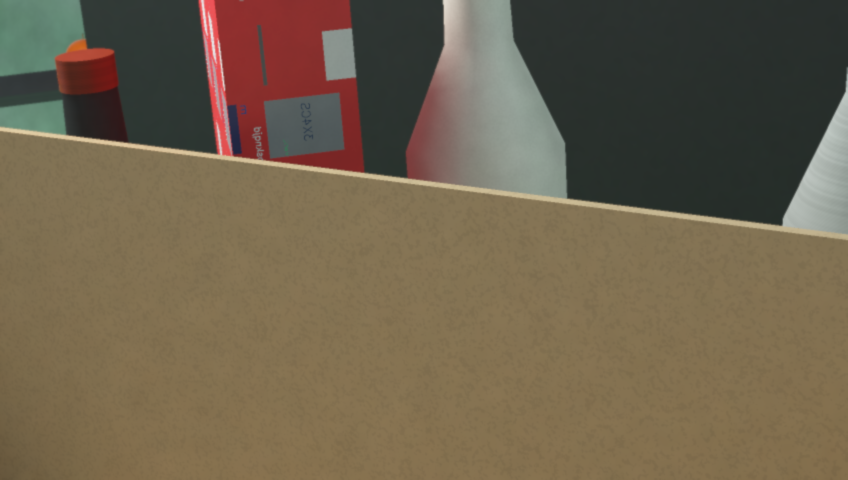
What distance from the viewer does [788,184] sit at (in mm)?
915

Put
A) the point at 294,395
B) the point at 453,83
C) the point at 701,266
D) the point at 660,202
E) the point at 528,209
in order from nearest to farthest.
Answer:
the point at 701,266 < the point at 528,209 < the point at 294,395 < the point at 453,83 < the point at 660,202

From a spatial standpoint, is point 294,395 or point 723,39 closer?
point 294,395

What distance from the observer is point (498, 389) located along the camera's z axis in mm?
518

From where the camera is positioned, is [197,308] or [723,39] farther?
[723,39]

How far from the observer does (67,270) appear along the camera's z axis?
0.633 metres

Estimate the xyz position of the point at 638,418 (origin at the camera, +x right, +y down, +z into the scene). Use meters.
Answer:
(0.075, 0.062, 0.488)

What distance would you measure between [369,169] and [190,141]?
0.197m

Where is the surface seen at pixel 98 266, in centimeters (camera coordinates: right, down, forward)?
(-14.4, 1.2, 62.0)

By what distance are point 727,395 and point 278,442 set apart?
209 millimetres

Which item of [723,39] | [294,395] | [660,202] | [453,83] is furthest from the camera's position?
[660,202]

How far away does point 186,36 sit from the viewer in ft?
3.902

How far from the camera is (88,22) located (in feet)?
4.116

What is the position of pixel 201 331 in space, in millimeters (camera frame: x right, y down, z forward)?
(-95, 39, 597)

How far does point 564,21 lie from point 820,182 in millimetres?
473

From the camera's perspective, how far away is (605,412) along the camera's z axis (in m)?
0.495

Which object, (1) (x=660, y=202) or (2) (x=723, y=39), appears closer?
(2) (x=723, y=39)

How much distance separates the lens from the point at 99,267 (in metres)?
0.620

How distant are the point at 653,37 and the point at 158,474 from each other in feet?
1.542

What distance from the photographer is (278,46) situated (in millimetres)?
573

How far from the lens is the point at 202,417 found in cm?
61.4

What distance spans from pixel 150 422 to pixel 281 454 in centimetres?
7.6

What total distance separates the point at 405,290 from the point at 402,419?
0.183ft
